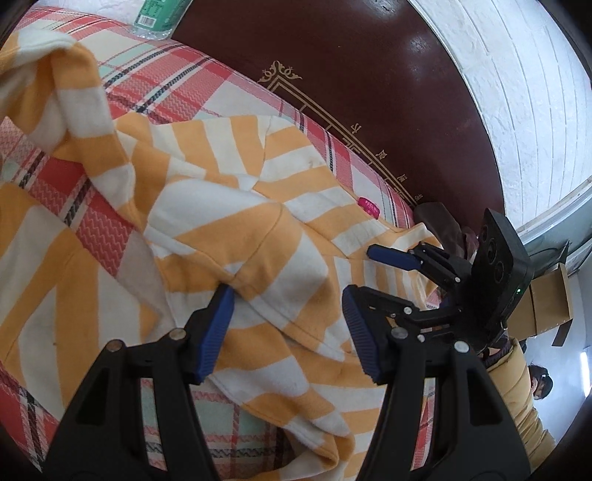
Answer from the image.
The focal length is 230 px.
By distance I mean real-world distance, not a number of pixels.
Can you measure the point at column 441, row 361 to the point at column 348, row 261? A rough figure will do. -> 144 millimetres
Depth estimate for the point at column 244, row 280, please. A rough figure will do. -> 116 millimetres
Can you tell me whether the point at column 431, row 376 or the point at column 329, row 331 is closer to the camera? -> The point at column 431, row 376
